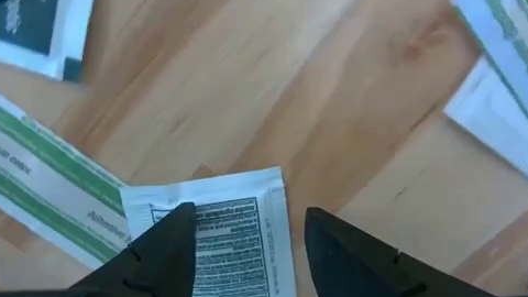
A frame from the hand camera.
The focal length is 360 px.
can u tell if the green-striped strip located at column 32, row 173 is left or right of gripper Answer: left
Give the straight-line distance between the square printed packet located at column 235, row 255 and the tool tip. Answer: approximately 1.9 cm
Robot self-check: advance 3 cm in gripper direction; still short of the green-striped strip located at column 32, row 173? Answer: nope
